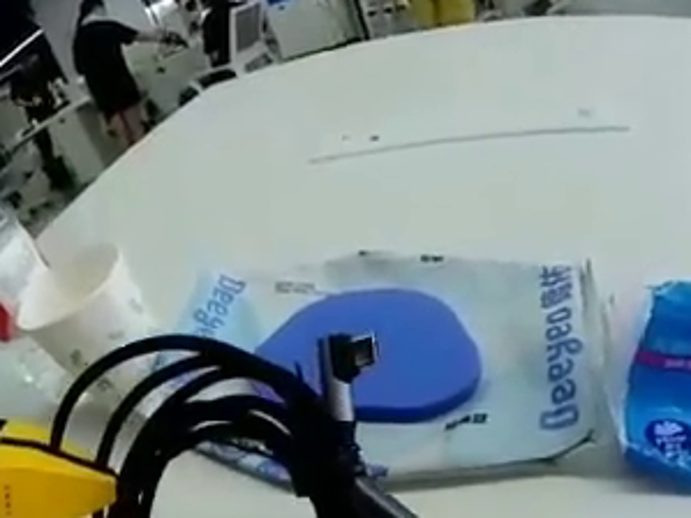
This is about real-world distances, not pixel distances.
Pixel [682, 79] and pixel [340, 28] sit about 4212 mm from each other.
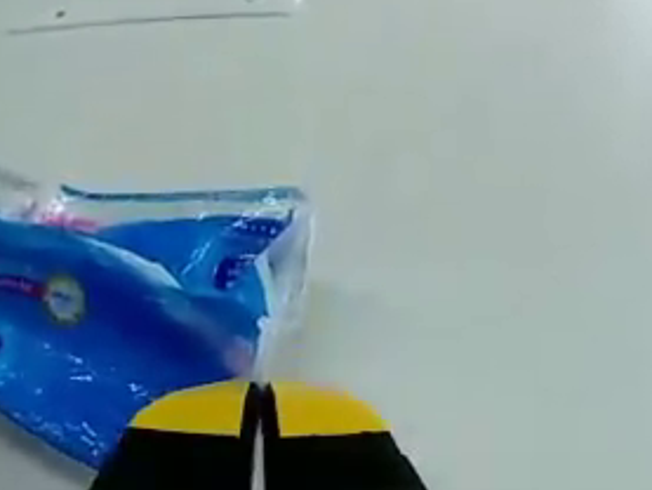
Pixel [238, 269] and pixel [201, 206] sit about 36 mm from each other.
